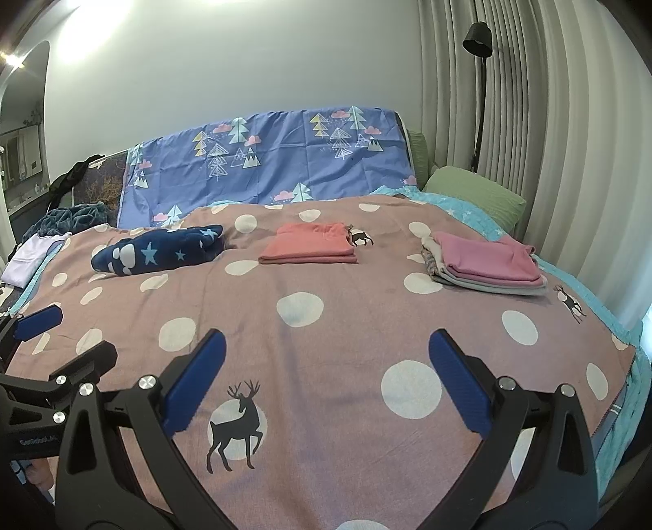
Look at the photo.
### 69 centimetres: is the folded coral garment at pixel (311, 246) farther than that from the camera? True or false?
False.

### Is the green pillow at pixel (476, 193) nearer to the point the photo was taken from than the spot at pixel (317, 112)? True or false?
True.

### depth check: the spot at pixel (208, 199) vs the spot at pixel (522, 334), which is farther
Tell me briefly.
The spot at pixel (208, 199) lies farther out.

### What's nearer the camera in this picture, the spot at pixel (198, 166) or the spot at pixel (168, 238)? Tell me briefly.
The nearer one is the spot at pixel (168, 238).

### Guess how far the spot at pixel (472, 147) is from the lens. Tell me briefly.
The camera is 105.6 centimetres from the spot at pixel (472, 147).

